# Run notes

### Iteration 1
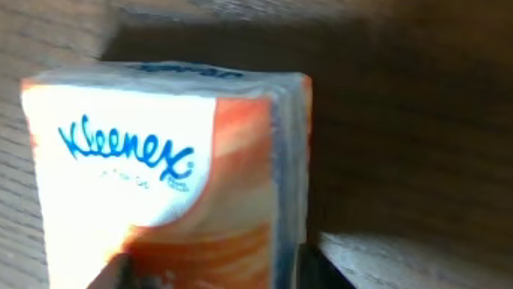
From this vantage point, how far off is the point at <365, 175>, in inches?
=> approximately 4.1 inches

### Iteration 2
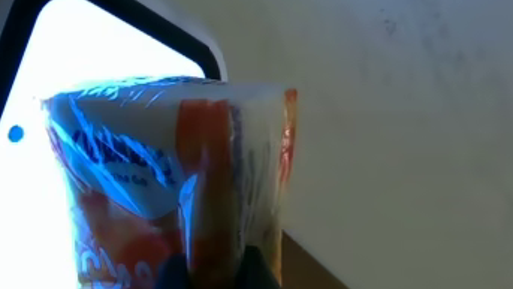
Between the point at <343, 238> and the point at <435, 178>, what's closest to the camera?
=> the point at <435, 178>
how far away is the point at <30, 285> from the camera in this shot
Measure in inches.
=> approximately 4.1 inches
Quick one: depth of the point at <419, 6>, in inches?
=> approximately 6.3 inches
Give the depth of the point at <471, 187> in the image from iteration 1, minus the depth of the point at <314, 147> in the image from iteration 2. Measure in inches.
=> -5.6 inches
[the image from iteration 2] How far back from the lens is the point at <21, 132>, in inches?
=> approximately 4.0 inches
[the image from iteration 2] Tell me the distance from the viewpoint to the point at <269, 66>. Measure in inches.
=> approximately 7.8 inches
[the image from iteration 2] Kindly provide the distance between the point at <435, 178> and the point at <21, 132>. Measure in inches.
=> approximately 7.8 inches
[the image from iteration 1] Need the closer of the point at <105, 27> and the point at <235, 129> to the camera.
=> the point at <235, 129>
